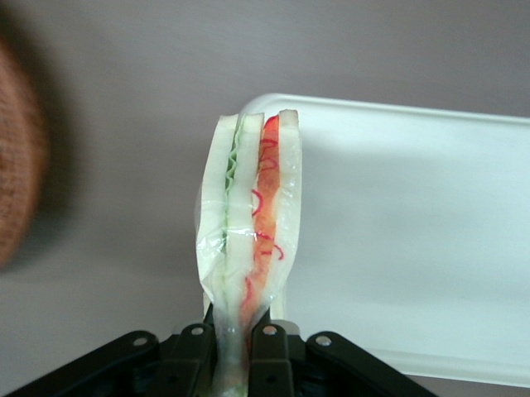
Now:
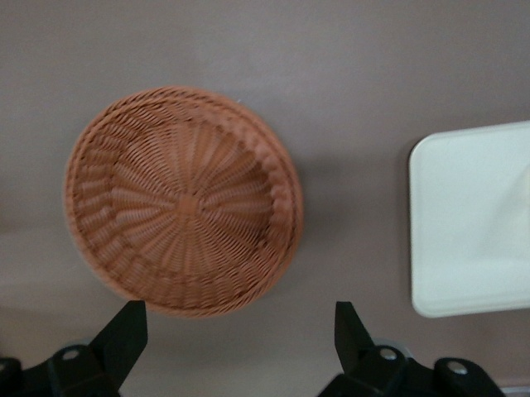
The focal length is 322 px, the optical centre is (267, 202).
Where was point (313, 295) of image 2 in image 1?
[99, 295]
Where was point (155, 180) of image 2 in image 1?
out of view
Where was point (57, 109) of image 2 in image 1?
out of view
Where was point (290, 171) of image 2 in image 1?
[12, 95]
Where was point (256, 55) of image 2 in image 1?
out of view
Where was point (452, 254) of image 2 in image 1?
[295, 283]
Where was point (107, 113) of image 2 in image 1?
out of view
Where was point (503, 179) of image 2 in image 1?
[381, 192]
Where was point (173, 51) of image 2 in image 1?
out of view
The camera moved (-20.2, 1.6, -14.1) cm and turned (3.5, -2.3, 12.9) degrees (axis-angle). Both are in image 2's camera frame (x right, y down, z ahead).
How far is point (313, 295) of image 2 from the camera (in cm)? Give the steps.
Same point in image 1: (99, 295)
Lens distortion: small
Without the rotation = (99, 295) rotated by (-3.5, 2.3, -12.9) degrees = (138, 349)
Parallax in x = 138 − 313 = -175 px
Pixels from centre = 138 − 267 = -129 px
Depth = (focal length × move right − pixels from centre × move ahead) / parallax = (322 × (-20.2) − (-129) × (-14.1)) / (-175) = (-6504.4 − 1818.9) / (-175) = -8323.3 / (-175) = 47.6 cm
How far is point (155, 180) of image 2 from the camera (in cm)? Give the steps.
Same point in image 1: out of view, so can't triangulate
Depth by eye ≈ 42.5 cm
